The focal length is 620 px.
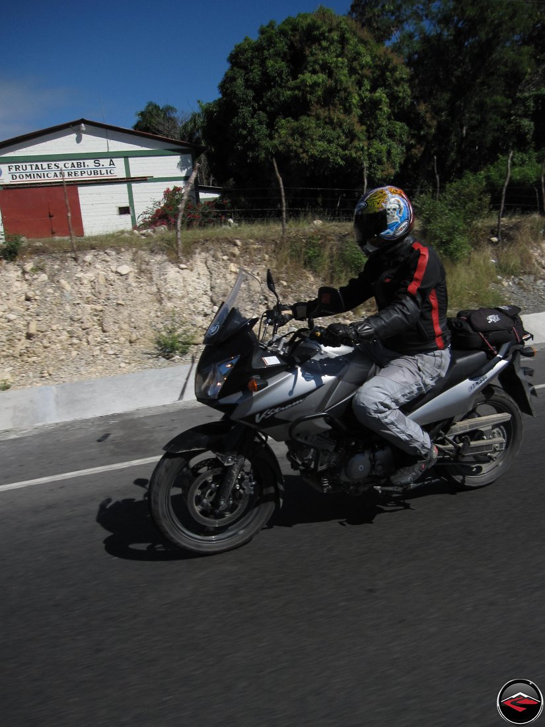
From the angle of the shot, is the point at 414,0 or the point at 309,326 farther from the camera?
the point at 414,0

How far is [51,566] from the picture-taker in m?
3.67

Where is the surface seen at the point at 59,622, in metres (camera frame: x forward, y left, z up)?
(3.11, 1.07, -1.30)

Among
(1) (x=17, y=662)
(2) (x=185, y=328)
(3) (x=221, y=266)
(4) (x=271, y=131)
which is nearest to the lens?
(1) (x=17, y=662)

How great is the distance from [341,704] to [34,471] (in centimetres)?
366

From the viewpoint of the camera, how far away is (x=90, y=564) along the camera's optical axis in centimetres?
366

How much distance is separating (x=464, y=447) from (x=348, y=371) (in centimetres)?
113

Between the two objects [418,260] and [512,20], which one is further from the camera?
[512,20]

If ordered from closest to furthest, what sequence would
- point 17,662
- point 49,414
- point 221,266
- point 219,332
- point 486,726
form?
1. point 486,726
2. point 17,662
3. point 219,332
4. point 49,414
5. point 221,266

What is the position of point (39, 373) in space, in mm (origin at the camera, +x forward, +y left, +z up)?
(9227, 3482, -143)

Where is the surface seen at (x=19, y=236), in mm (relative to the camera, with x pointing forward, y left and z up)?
(11477, 4700, 2350)

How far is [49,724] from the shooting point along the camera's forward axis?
7.98 ft

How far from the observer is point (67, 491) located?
190 inches

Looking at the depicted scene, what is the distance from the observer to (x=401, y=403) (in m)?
3.78

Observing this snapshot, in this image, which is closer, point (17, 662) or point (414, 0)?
point (17, 662)

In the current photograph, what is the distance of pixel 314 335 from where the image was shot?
11.4 feet

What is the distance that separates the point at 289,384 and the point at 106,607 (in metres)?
1.54

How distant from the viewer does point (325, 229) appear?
13.3 metres

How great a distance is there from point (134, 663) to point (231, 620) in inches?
20.3

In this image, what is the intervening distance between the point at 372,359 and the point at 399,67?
25382 millimetres

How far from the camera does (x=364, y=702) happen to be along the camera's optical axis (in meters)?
2.49

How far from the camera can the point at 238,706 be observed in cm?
249

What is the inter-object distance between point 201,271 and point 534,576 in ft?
32.1
